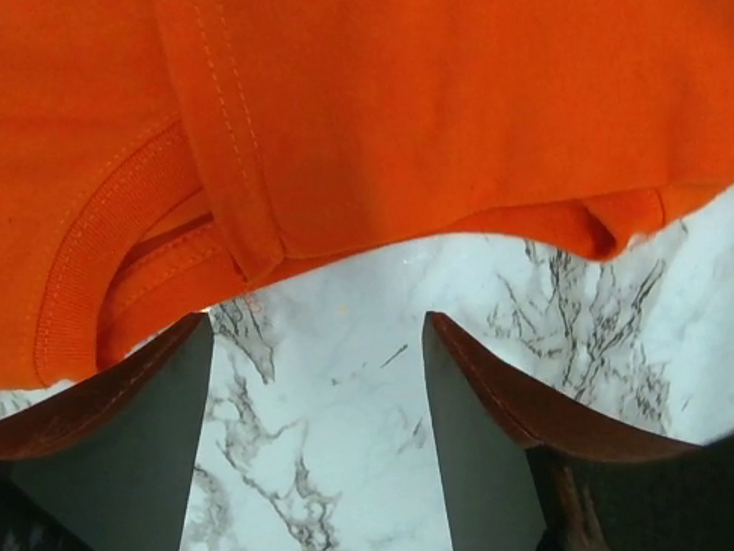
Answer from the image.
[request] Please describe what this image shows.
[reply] Two dark gripper fingers with brownish edges are positioned over a white marbled surface, in front of a folded piece of orange clothing with visible stitching.
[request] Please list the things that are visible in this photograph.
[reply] Orange fabric, marbled surface, two gripper fingers
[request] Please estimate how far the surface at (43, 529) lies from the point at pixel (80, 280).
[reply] 13.1 cm
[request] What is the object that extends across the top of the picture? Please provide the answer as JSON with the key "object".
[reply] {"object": "orange garment"}
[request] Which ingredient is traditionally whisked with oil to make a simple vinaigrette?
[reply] Vinegar
